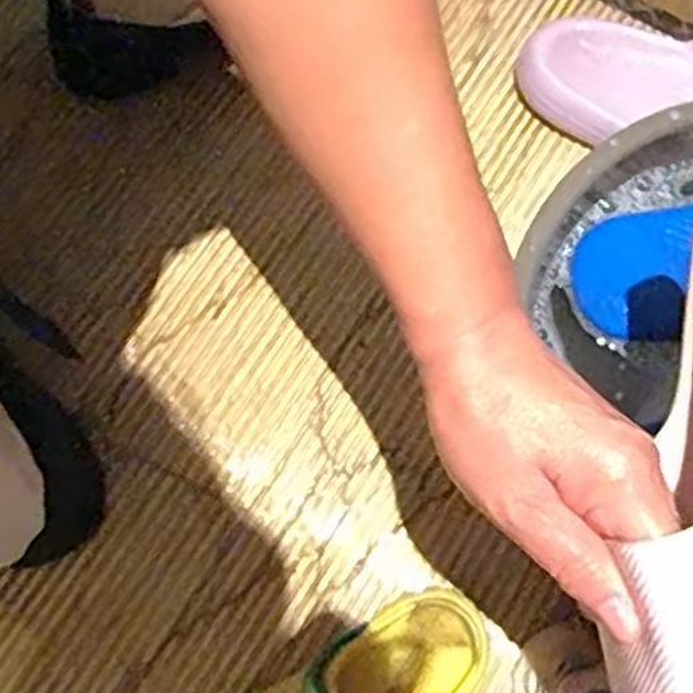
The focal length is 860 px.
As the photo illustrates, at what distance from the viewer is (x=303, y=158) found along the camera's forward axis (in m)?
0.319

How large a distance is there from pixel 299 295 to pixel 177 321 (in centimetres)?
8.6

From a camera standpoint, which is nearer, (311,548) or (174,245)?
(311,548)

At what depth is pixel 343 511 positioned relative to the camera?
0.568 m

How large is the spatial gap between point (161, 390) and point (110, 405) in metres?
0.035

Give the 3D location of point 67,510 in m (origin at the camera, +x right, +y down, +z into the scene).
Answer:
(-0.181, 0.106, 0.580)

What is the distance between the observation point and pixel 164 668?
54.4cm

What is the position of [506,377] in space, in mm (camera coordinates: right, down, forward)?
(57, 11, 303)

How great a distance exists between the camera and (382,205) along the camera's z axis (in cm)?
31.2

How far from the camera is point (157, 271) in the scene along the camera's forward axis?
2.050 ft

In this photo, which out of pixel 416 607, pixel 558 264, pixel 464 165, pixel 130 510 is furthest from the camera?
pixel 130 510

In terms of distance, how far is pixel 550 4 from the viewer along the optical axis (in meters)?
0.672

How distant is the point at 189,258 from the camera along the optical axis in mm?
623

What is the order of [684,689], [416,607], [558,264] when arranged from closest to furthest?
[684,689] → [558,264] → [416,607]

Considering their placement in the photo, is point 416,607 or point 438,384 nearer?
point 438,384

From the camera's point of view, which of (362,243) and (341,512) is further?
(341,512)

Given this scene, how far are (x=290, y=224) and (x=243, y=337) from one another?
0.293ft

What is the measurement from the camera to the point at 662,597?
0.277 metres

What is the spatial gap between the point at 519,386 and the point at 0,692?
40.8 cm

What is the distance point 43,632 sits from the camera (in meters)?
0.555

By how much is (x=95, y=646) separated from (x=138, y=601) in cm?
3.6

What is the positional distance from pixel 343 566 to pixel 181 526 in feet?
0.359

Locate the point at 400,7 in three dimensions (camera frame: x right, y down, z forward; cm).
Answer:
(1.8, -11.5, 28.9)
